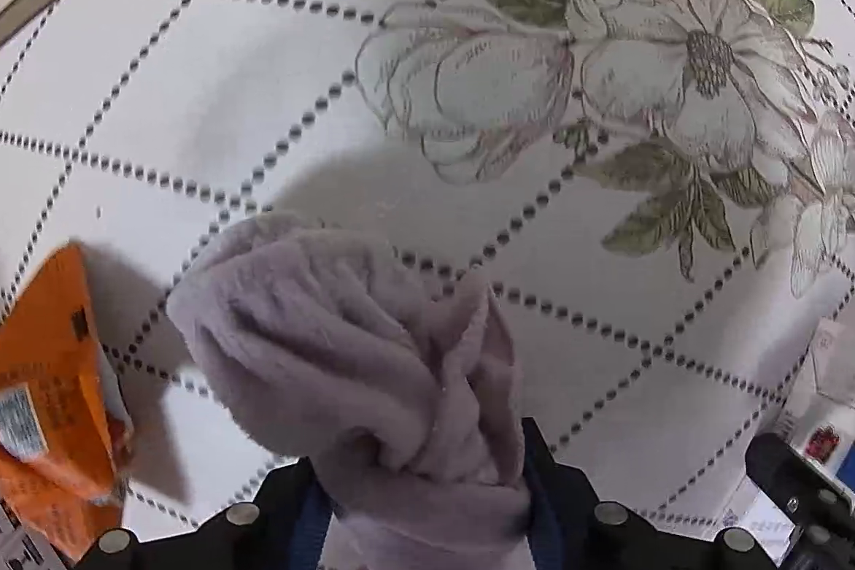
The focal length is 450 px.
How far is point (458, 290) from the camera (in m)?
0.103
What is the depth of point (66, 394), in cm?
9.8
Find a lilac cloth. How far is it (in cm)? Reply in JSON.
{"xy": [324, 345], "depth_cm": 8.6}
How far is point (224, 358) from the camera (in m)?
0.087
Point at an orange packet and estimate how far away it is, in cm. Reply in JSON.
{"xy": [48, 425], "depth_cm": 9.4}
